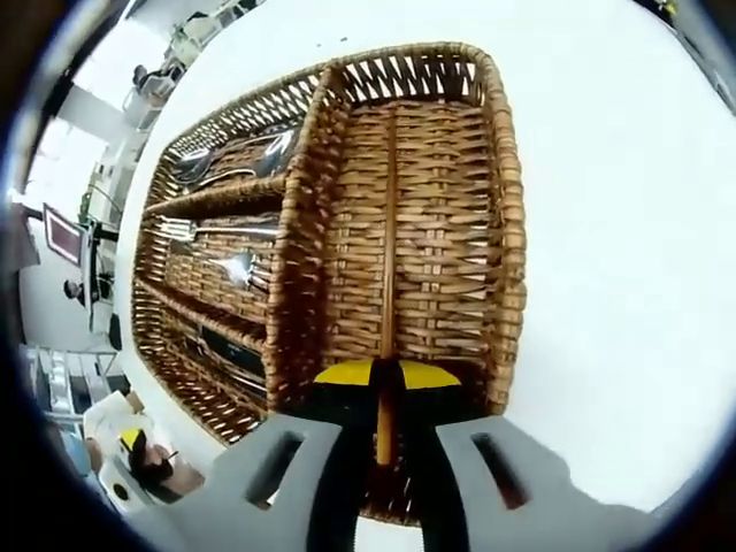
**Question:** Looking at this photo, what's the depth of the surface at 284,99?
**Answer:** 6 inches.

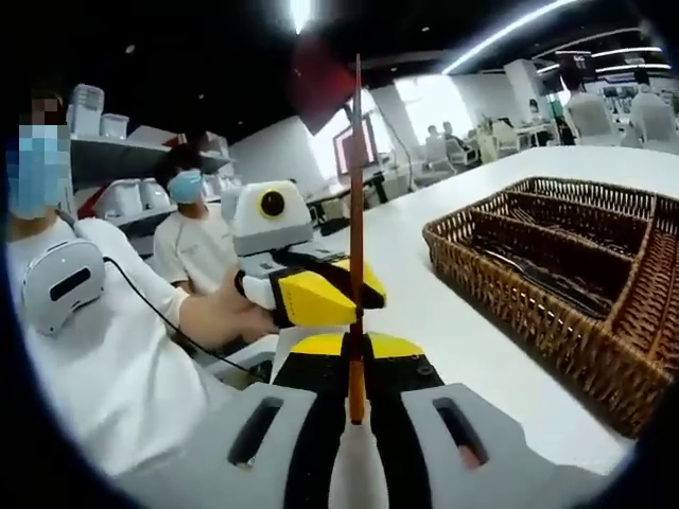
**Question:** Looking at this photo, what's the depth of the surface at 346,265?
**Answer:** 7 inches.

